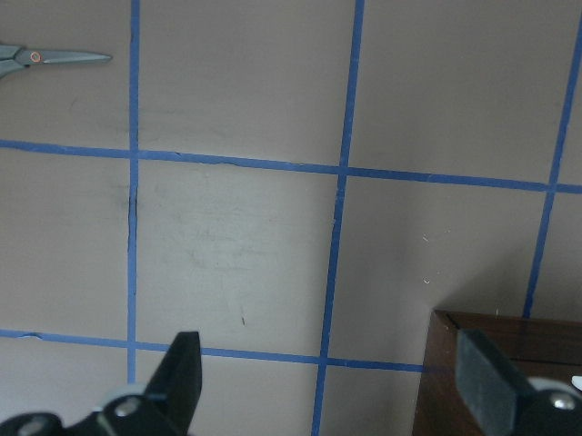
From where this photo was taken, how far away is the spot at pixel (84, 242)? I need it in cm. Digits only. 50
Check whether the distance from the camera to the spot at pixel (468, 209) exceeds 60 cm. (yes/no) no
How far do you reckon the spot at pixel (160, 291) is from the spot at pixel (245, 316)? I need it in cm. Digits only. 11
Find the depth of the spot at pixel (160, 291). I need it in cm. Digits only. 51
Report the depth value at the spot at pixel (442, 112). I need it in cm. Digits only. 47
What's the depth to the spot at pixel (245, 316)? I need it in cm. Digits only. 51
